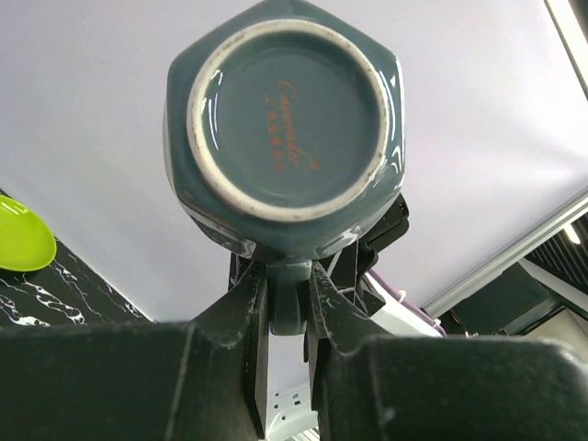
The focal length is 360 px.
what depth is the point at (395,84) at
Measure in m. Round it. 0.09 m
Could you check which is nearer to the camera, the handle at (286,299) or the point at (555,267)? the handle at (286,299)
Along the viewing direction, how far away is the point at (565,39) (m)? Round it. 0.63 m
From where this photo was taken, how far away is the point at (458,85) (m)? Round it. 0.67 m
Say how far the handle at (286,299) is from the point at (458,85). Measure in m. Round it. 0.69 m
